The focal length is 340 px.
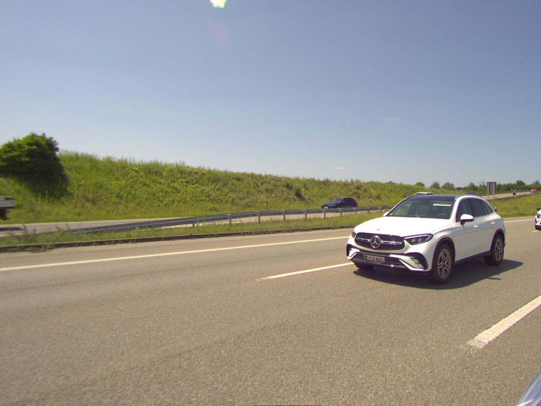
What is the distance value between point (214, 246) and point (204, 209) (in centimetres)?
1893

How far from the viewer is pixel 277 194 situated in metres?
37.8

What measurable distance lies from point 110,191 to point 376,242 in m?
24.2

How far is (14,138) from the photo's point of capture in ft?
79.3

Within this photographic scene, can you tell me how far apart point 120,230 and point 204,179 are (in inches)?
778

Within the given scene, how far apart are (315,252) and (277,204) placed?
26.5 metres

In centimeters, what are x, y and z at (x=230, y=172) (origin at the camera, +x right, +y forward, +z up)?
(-440, 3777, 331)

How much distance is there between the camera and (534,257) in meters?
8.69

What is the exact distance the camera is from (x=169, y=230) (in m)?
14.9

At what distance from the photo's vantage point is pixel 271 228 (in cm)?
1566

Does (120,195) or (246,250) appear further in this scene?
(120,195)

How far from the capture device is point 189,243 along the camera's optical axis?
11.4 meters

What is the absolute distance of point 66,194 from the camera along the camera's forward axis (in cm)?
2408

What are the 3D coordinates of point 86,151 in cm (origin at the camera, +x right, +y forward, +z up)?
(-1531, 2876, 414)

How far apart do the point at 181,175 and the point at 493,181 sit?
150 ft

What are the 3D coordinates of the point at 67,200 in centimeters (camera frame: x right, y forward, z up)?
(-1391, 2376, 17)

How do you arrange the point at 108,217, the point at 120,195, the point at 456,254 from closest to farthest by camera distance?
the point at 456,254, the point at 108,217, the point at 120,195

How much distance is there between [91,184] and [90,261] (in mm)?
19841

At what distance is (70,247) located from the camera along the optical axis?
10325 mm

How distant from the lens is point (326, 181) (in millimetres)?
48695

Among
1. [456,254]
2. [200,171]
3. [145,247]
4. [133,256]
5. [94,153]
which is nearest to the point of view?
[456,254]

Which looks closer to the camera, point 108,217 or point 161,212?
point 108,217

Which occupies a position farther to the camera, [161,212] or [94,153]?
[94,153]
